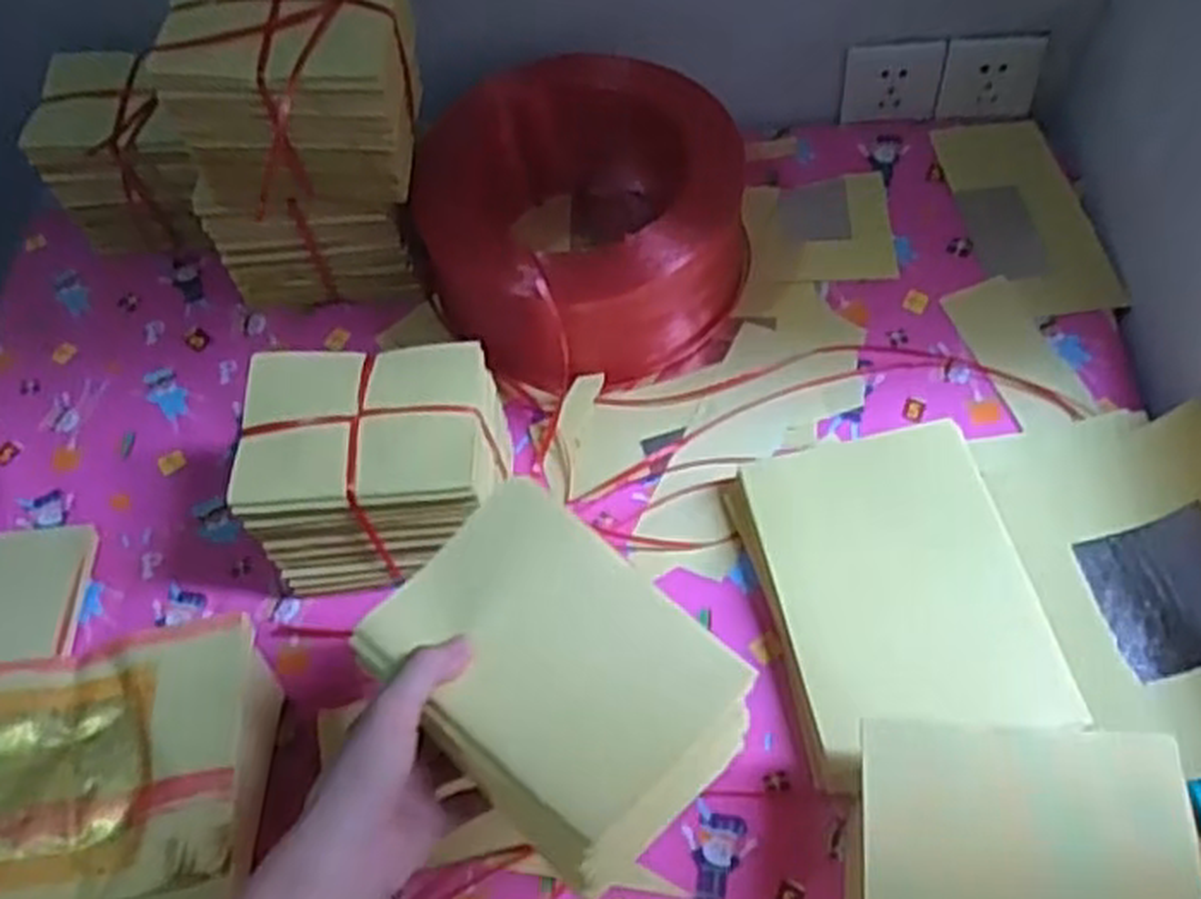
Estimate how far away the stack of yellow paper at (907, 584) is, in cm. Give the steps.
Endpoints: (748, 465), (854, 793)
Real span: about 23.4 cm
Span in the image = sqrt((854 - 748)^2 + (793 - 465)^2) = 345 px
Focal length: about 1000 px
Depth = focal length * real span / span in the image = 1000 * 23.4 / 345 = 67.8 cm
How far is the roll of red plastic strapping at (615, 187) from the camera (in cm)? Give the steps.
Endpoints: (410, 223), (742, 223)
Real span: about 27.1 cm
Span in the image = 742 - 410 = 332 px
Depth = focal length * real span / span in the image = 1000 * 27.1 / 332 = 81.6 cm
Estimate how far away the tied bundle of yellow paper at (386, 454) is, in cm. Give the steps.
Endpoints: (231, 470), (512, 470)
Real span: about 20.1 cm
Span in the image = 512 - 231 = 281 px
Depth = focal length * real span / span in the image = 1000 * 20.1 / 281 = 71.5 cm
